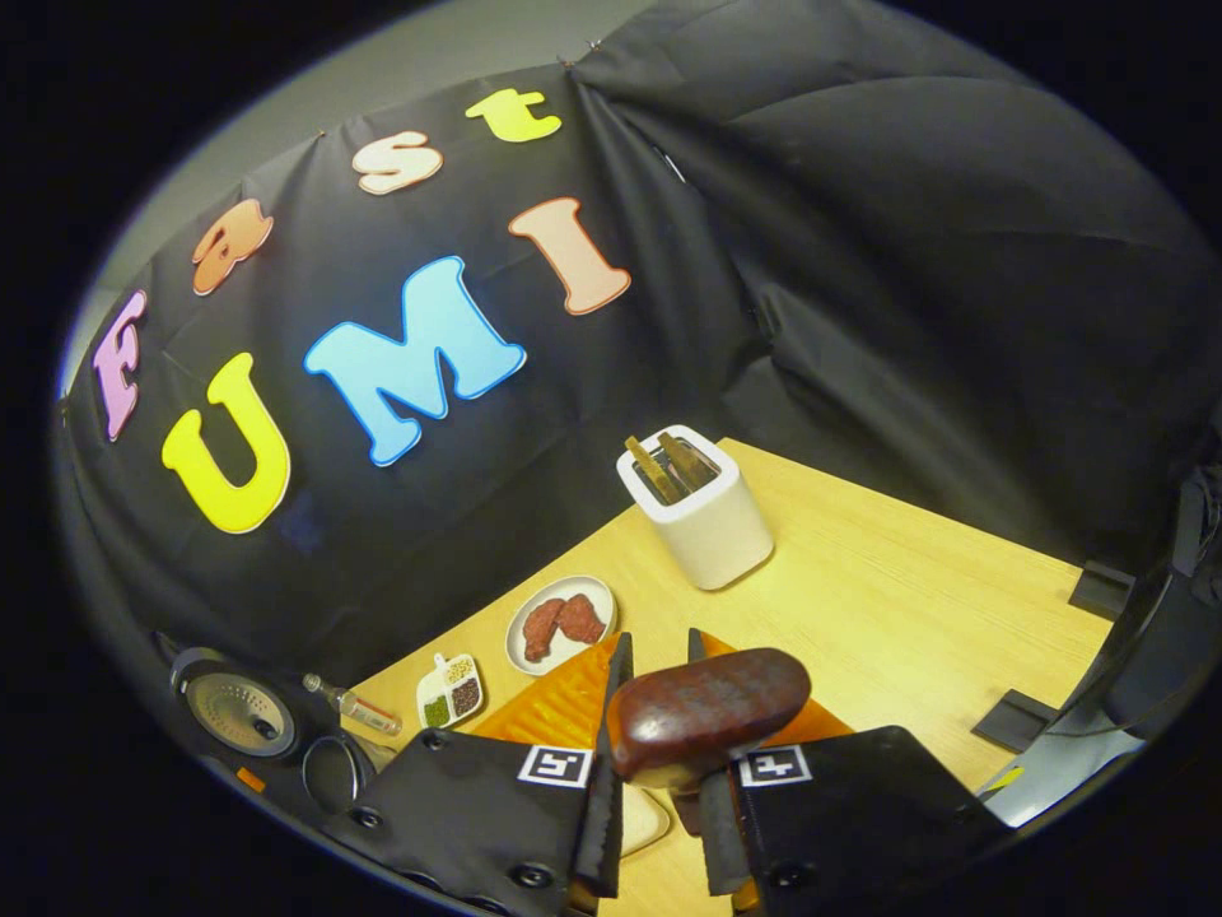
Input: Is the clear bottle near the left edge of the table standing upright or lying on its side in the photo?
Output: It is not entirely clear from this tilted view, but the bottle appears slanted in the photo.
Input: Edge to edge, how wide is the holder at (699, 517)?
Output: 12.3 cm
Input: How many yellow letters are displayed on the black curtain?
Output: There are two yellow letters on the black curtain.
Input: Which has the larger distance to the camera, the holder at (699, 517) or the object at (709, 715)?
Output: the holder
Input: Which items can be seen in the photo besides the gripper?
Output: The photo shows a white toaster-like container, a plate of brown meat-like pieces, a small divided dish, a clear bottle, a glossy brown elongated object, and colourful letters on a black curtain.
